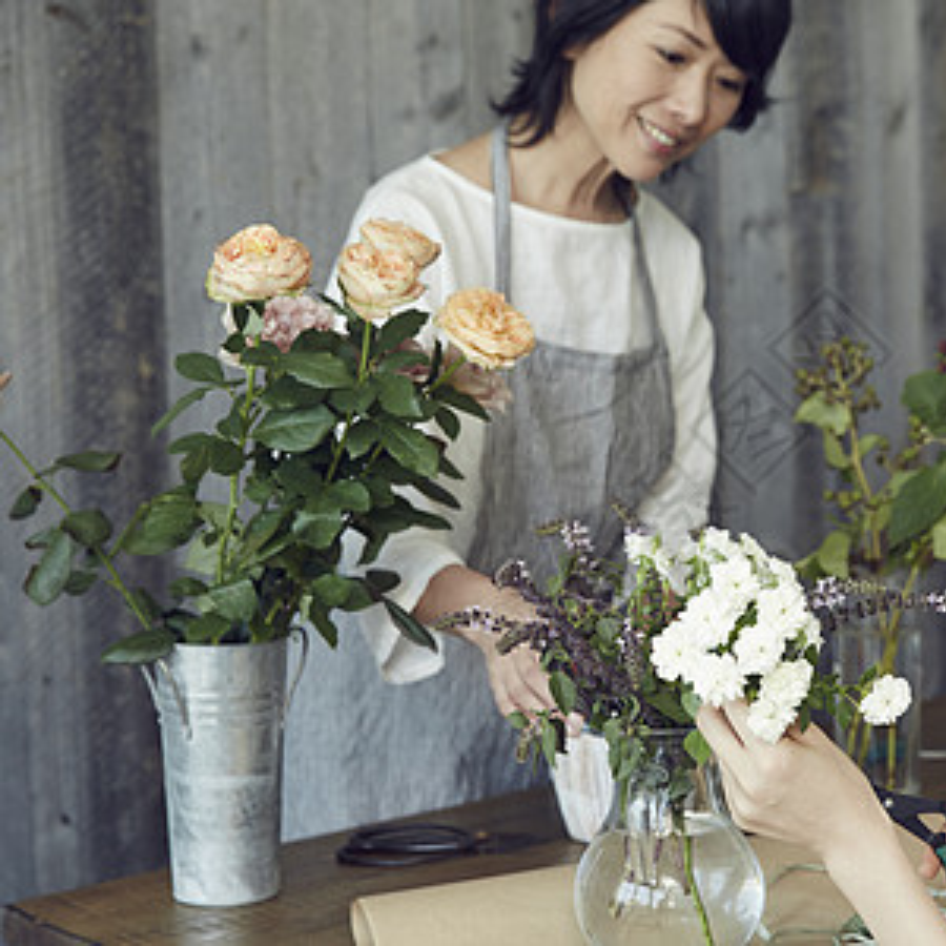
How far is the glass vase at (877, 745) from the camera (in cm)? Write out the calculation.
Opposite edges: (879, 614), (879, 785)
Physical size parallel to the image plane ~ 17.7 cm
Size in pixels = 785 - 614 = 171 px
Focal length ~ 1720 px
Depth = focal length * physical size / size in pixels = 1720 * 17.7 / 171 = 178.0 cm
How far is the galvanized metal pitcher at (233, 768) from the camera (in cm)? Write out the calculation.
Opposite edges: (223, 645), (254, 904)
Physical size parallel to the image plane ~ 22.3 cm
Size in pixels = sqrt((254 - 223)**2 + (904 - 645)**2) = 261 px
Depth = focal length * physical size / size in pixels = 1720 * 22.3 / 261 = 147.0 cm
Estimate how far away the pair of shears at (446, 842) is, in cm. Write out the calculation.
Opposite edges: (340, 847), (534, 839)
Physical size parallel to the image plane ~ 18.4 cm
Size in pixels = sqrt((534 - 340)**2 + (847 - 839)**2) = 194 px
Depth = focal length * physical size / size in pixels = 1720 * 18.4 / 194 = 163.1 cm
